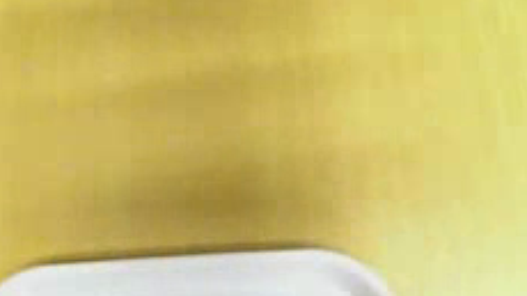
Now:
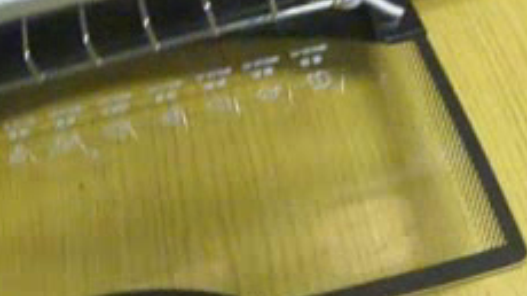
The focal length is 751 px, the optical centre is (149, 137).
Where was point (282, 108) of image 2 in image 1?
out of view
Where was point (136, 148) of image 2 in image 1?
out of view
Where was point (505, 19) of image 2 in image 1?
out of view
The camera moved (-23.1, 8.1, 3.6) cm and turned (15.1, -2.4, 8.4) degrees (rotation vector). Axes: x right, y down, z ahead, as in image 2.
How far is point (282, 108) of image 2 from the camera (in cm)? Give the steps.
Match in image 1: out of view, so can't triangulate
Depth: about 30.5 cm
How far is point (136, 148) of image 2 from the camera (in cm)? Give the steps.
Match in image 1: out of view, so can't triangulate
Depth: about 31.2 cm
